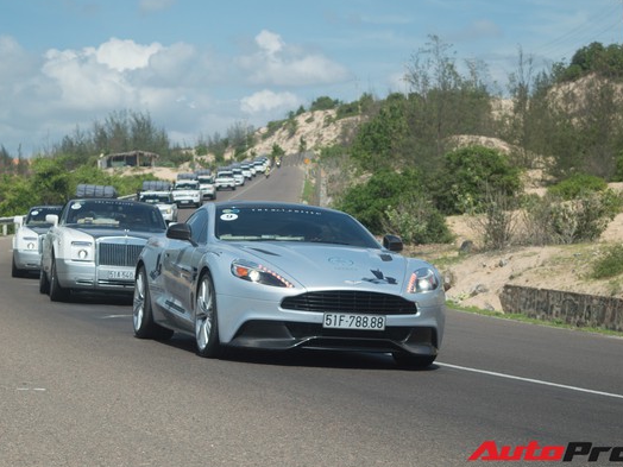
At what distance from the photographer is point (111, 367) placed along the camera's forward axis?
10874 mm

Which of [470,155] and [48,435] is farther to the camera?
[470,155]

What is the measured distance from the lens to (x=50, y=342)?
13064mm

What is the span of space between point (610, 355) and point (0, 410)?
8.21 m

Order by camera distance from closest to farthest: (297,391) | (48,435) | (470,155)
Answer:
(48,435)
(297,391)
(470,155)

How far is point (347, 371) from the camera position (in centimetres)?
1107

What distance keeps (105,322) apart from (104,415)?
808 cm

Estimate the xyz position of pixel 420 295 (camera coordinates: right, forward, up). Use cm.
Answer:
(98, 1113, -56)

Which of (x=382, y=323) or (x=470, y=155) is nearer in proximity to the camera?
(x=382, y=323)

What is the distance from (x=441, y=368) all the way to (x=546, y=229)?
704 inches

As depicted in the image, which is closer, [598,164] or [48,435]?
[48,435]

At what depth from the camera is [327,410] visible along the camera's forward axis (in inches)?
337

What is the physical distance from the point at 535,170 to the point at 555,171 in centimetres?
352

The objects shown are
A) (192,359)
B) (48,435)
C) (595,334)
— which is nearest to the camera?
(48,435)

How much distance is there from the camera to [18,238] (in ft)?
85.8

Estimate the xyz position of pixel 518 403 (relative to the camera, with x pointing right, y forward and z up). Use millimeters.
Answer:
(1557, 9280, -1276)

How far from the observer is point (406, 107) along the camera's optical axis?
2493 inches

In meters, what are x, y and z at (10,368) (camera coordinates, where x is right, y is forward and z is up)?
(-2.60, 10.58, -1.17)

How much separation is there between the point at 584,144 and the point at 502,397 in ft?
172

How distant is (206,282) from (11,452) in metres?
4.93

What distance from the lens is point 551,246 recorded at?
87.8 feet

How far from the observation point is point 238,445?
715 cm

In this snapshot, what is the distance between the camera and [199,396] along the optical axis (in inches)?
359
